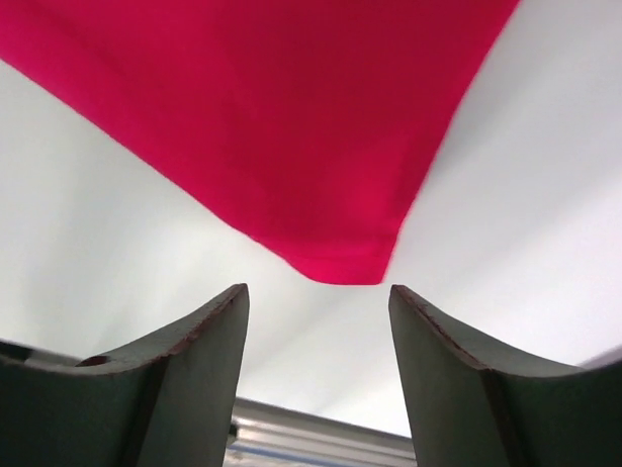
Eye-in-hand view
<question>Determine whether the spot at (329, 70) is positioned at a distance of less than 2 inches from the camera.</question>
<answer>No</answer>
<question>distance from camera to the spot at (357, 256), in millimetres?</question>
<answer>190 millimetres</answer>
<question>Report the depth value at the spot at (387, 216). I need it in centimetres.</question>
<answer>17.5 centimetres</answer>
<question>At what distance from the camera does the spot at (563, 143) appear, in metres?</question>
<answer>0.152 metres</answer>
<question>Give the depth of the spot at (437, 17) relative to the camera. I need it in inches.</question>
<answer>4.7 inches</answer>
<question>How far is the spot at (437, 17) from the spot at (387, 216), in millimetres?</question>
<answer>81 millimetres</answer>
